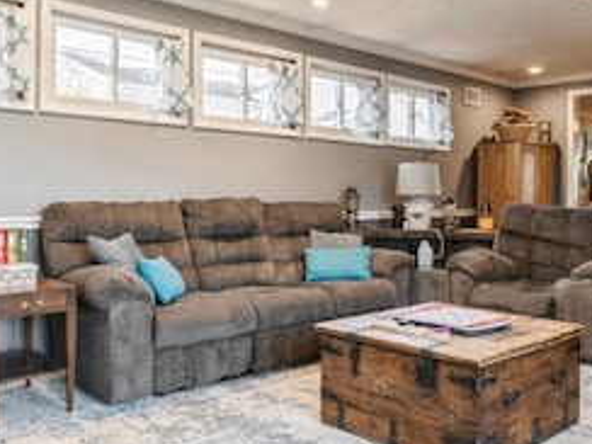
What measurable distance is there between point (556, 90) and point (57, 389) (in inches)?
234

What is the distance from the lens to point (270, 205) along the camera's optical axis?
511cm

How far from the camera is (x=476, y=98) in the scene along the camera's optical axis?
722cm

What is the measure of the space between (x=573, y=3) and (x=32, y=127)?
364 cm

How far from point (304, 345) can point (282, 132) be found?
1910mm

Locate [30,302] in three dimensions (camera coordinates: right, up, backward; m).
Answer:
(-1.26, -0.38, -3.51)

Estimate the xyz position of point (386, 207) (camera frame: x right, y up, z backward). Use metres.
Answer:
(0.88, 0.15, -6.36)

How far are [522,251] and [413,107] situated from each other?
2.18m

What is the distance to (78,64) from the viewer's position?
4.47 m

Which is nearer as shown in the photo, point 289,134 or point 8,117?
point 8,117

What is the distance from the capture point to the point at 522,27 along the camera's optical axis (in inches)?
208

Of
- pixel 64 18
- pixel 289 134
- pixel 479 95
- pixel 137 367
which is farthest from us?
pixel 479 95

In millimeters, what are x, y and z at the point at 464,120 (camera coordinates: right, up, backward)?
(1834, 1101, -7121)

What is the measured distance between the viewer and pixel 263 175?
538 centimetres

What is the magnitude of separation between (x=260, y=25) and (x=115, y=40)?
3.93 ft

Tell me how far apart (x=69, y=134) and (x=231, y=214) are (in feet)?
3.76

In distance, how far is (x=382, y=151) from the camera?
20.7 ft

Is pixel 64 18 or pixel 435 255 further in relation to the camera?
pixel 435 255

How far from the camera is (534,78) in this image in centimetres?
733

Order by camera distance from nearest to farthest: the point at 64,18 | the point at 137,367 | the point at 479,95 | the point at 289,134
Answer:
the point at 137,367 < the point at 64,18 < the point at 289,134 < the point at 479,95

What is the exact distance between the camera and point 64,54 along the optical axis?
14.5ft

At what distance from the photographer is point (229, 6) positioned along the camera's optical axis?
16.6ft

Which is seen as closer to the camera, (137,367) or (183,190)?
(137,367)
